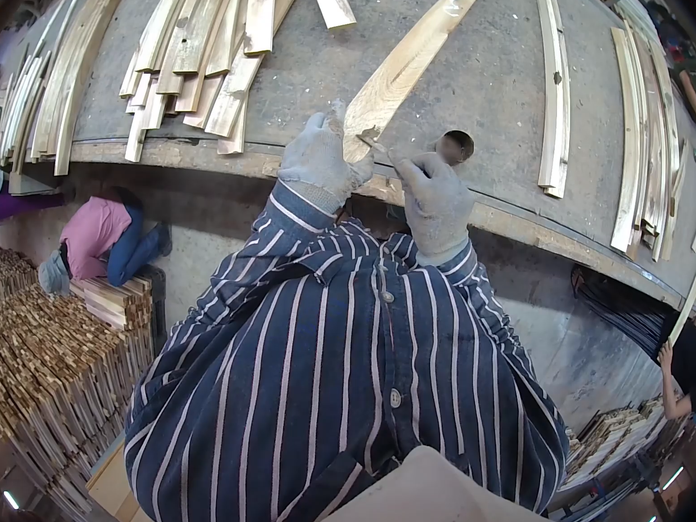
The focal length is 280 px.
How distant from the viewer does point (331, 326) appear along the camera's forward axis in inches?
7.69

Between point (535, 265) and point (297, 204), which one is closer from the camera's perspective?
point (297, 204)

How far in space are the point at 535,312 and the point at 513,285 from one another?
0.28 meters

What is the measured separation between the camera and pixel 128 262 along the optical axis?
103.7cm

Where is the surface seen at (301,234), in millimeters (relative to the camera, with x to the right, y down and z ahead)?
(-44, -25, 260)

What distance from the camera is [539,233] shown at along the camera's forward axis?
46.6cm

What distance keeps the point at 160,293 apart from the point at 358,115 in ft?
5.21

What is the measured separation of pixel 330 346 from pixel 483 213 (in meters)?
0.41

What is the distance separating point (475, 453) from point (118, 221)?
57.11 inches

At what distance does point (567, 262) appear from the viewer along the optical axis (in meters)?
1.25

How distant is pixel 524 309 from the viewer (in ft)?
4.40

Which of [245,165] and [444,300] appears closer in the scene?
[444,300]

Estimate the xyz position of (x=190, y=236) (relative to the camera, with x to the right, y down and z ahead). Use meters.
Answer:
(-0.860, -0.138, 1.333)

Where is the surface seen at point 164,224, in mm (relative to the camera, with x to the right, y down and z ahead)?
(-1014, -206, 1285)

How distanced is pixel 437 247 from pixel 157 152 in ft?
1.86

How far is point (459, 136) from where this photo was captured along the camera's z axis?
38.8cm

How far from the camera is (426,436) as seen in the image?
0.14 m

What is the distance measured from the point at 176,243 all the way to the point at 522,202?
1.57 m

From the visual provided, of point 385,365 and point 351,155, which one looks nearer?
point 385,365

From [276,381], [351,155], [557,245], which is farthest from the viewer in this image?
[557,245]

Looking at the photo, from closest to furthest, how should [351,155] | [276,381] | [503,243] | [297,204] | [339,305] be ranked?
[276,381]
[339,305]
[297,204]
[351,155]
[503,243]

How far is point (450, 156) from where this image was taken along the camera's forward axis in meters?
0.42

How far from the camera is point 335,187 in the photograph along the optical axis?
10.04 inches
